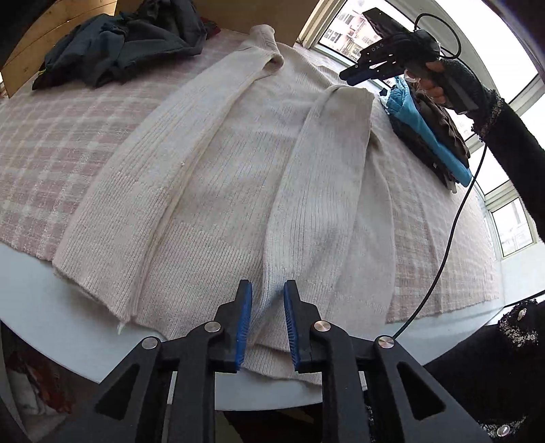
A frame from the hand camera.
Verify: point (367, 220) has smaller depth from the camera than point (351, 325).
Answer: no
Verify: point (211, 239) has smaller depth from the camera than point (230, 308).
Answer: no
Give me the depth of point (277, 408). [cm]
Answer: 12.1 centimetres
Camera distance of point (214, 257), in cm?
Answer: 13.1 centimetres
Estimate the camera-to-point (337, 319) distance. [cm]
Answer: 14.5 centimetres
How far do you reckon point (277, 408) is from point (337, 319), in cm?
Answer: 8.9 centimetres
